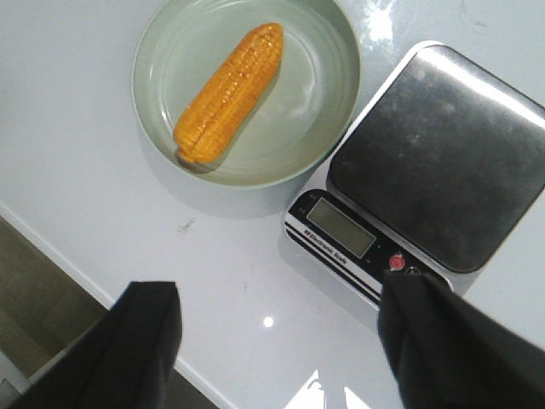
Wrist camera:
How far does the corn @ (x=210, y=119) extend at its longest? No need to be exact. It's about 5 inches long.
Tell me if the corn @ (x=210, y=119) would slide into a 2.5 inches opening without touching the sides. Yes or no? yes
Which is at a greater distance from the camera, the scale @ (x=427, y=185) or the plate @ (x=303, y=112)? It's the plate.
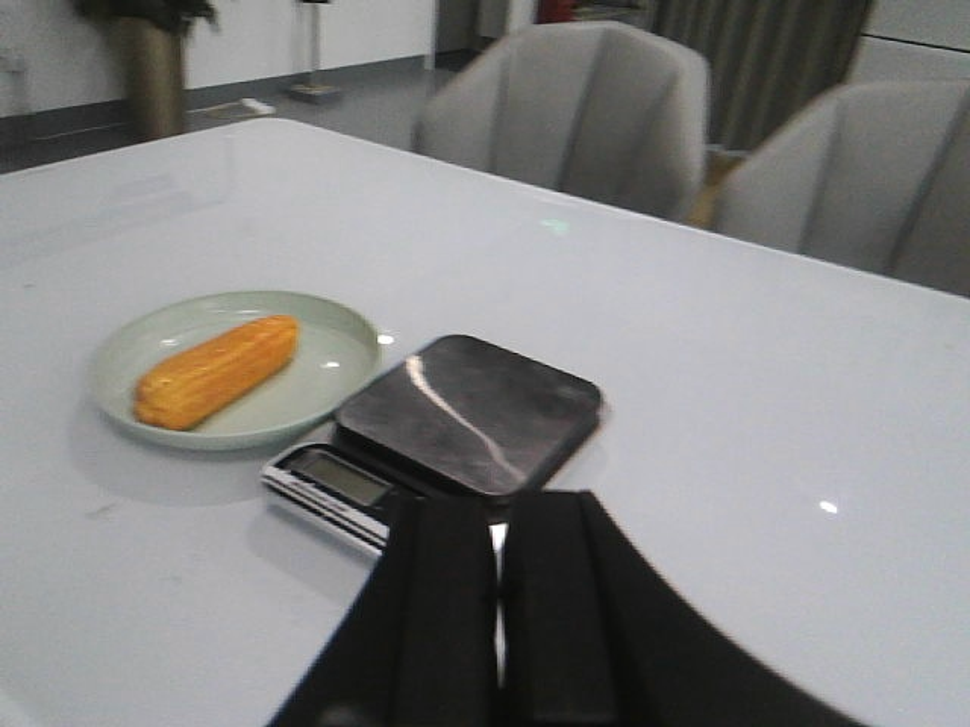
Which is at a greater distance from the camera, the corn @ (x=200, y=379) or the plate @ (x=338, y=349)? It's the plate.
